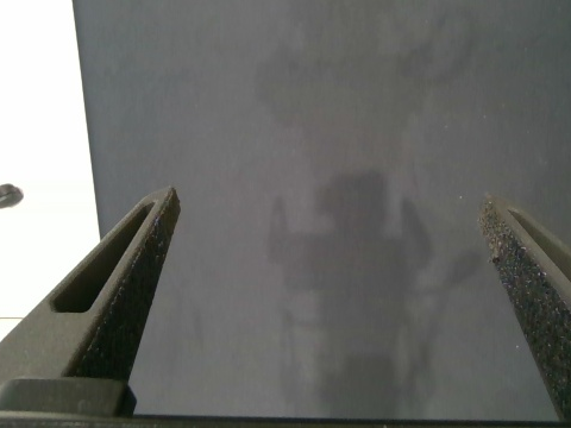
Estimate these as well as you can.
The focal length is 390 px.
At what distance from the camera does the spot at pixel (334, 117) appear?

About 0.317 metres.

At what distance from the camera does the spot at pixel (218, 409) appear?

About 0.367 metres.

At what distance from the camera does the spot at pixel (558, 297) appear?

About 0.082 metres.

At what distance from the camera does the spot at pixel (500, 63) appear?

About 0.290 metres.

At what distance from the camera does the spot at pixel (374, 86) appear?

About 0.309 metres.

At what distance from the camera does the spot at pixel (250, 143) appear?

About 0.332 metres.

